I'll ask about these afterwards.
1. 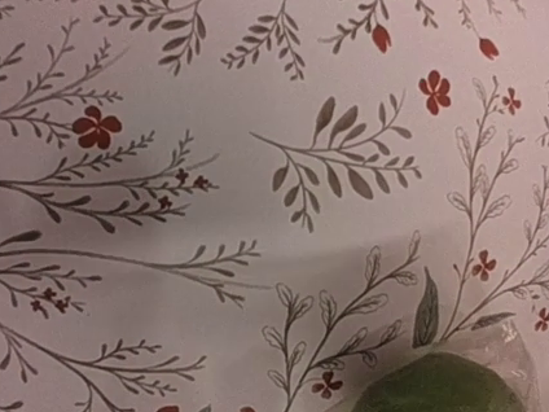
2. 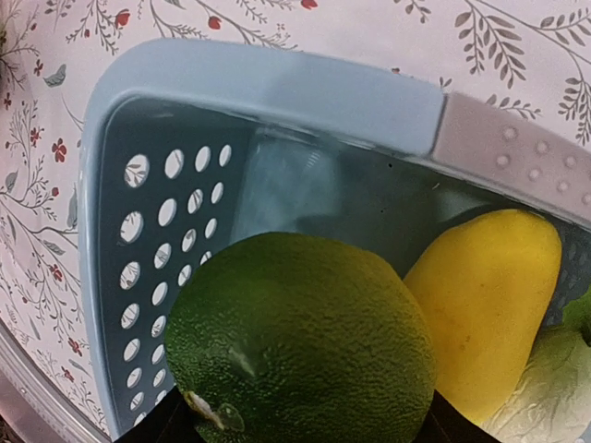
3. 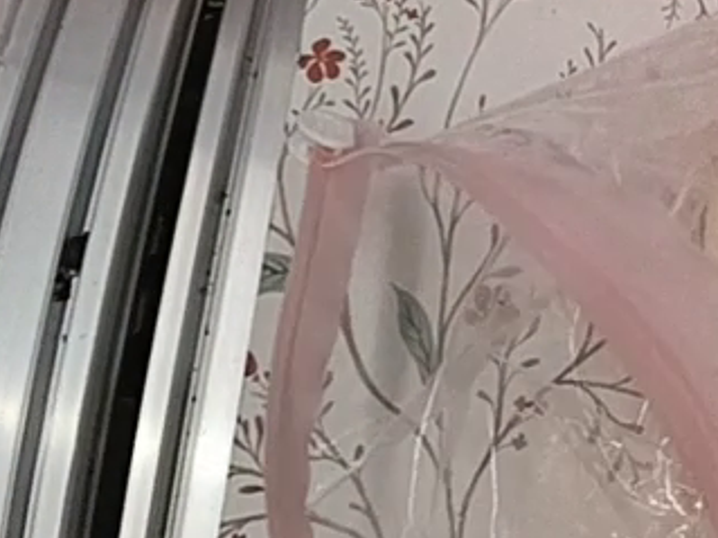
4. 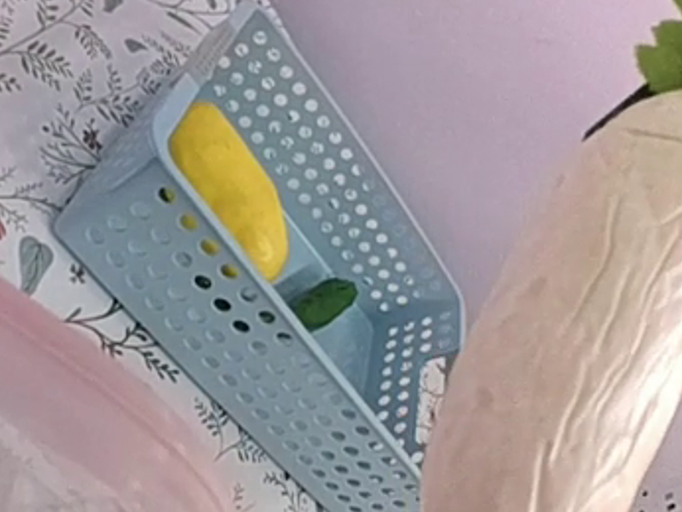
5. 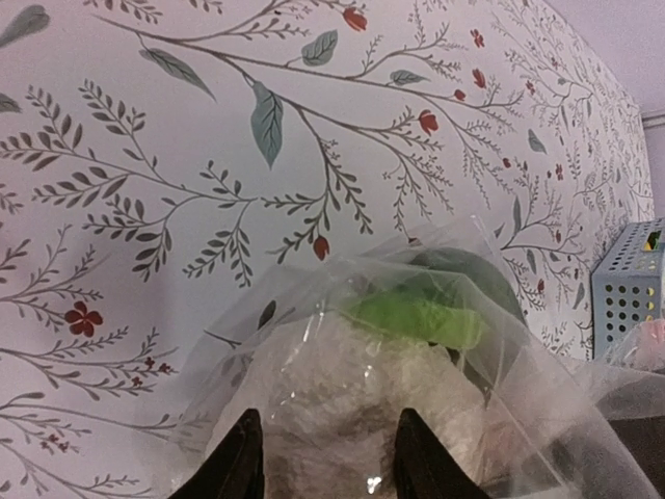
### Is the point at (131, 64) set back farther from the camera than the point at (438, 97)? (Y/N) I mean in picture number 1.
N

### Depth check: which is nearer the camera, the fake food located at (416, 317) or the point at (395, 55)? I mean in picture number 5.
fake food located at (416, 317)

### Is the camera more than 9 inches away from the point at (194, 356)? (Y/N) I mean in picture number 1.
N

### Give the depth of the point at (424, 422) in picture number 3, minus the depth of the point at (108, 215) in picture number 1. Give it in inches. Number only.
2.6

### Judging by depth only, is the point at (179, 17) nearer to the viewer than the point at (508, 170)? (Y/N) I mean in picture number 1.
Y

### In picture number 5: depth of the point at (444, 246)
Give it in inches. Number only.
7.8

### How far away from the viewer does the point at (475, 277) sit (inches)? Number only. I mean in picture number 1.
7.1

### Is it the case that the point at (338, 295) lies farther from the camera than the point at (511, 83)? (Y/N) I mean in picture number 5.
N

